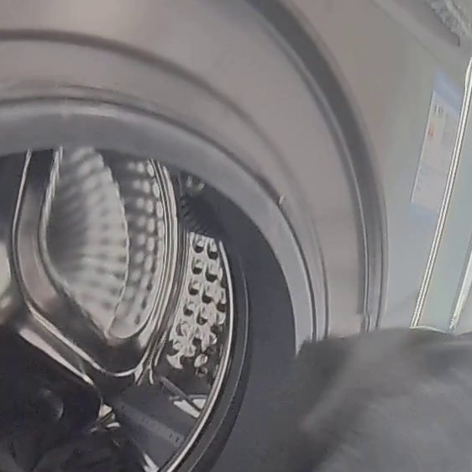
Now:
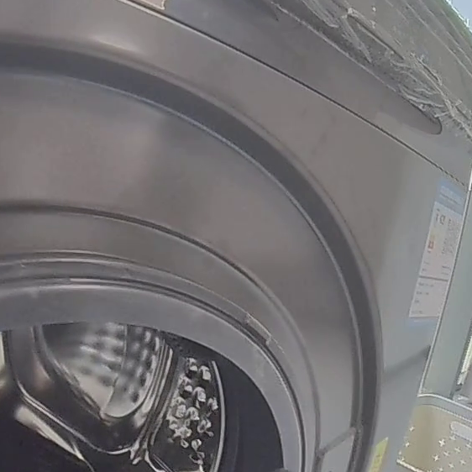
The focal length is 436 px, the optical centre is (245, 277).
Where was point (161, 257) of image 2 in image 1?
[182, 99]
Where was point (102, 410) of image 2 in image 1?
[106, 332]
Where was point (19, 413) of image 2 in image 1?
[25, 333]
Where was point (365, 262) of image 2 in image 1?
[371, 137]
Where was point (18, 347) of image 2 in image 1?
[24, 262]
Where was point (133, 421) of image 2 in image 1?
[137, 342]
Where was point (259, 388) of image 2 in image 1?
[272, 246]
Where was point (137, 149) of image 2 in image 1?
out of view
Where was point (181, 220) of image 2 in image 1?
[201, 65]
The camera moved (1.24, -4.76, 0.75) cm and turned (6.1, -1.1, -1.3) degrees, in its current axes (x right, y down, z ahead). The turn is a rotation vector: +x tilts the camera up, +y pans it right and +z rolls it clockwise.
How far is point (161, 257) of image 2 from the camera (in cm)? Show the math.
Same point in image 1: (182, 99)
Lens distortion: too large to triangulate
Depth: about 17.2 cm
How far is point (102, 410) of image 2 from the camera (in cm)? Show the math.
Same point in image 1: (106, 332)
Lens distortion: too large to triangulate
Depth: about 51.6 cm
